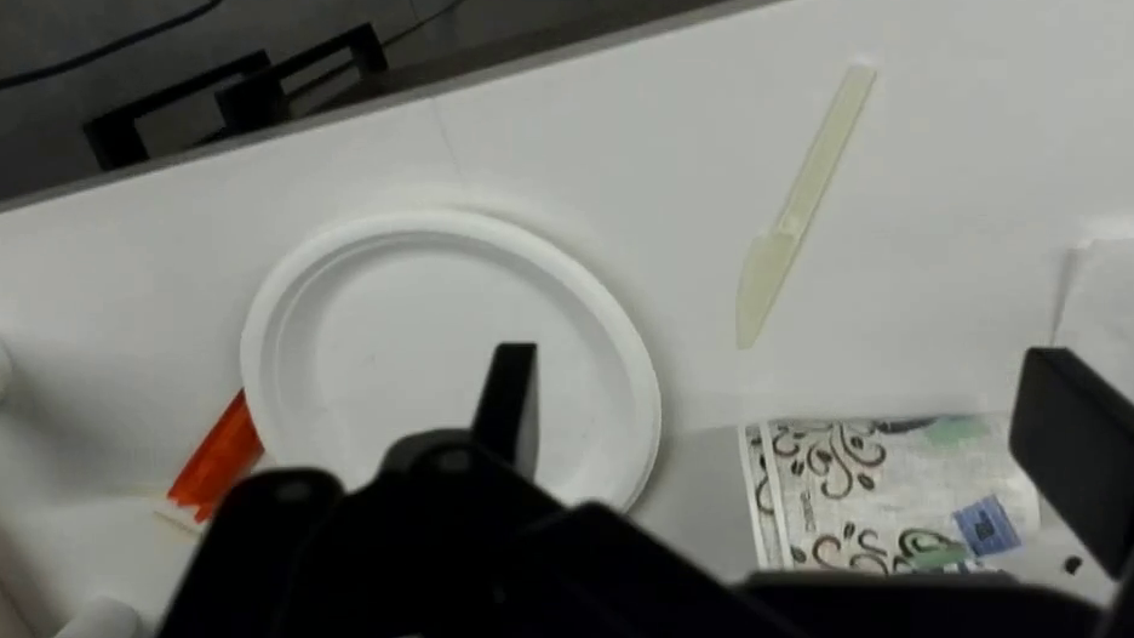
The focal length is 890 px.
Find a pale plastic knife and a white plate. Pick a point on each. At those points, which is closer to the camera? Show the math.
Pale plastic knife: pixel (774, 248), depth ≈ 42.4 cm
White plate: pixel (391, 302), depth ≈ 46.9 cm
Depths: 42.4 < 46.9
Closer to the camera: pale plastic knife
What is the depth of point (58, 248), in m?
0.49
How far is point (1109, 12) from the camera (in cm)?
35.5
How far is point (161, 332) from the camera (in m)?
0.50
